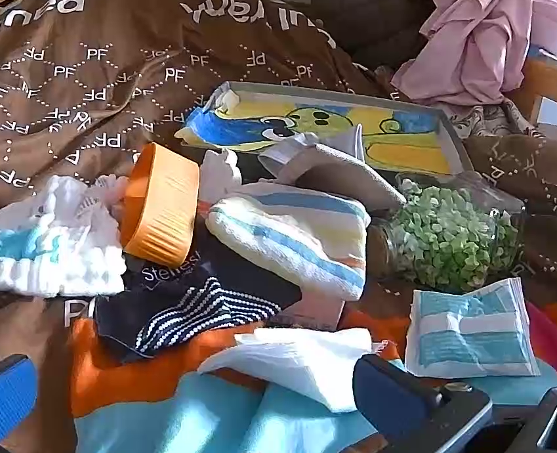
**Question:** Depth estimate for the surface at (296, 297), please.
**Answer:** 34.8 centimeters

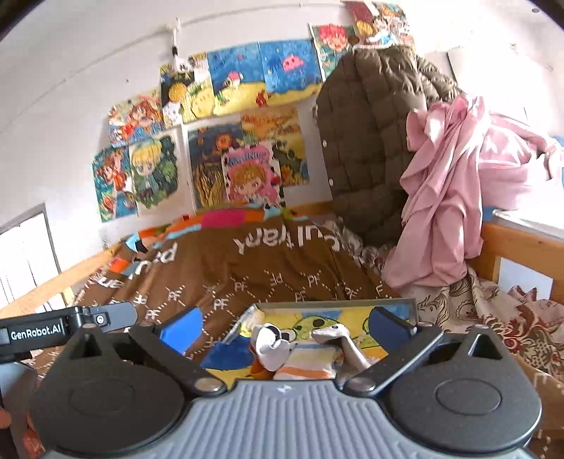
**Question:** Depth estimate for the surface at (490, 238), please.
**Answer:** 38.3 centimeters

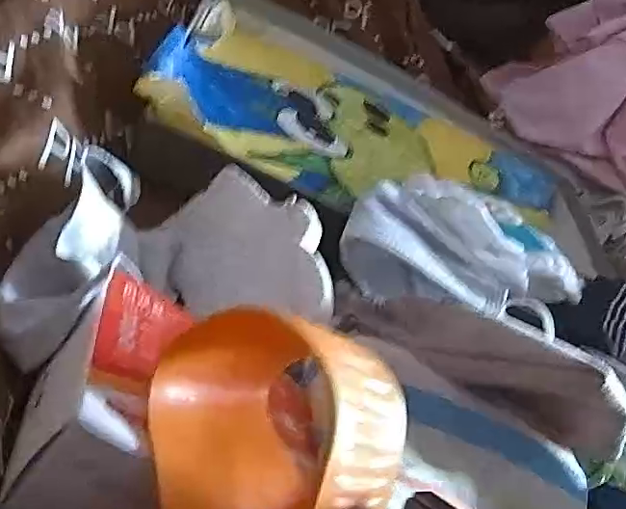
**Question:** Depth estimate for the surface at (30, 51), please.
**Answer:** 34.0 centimeters

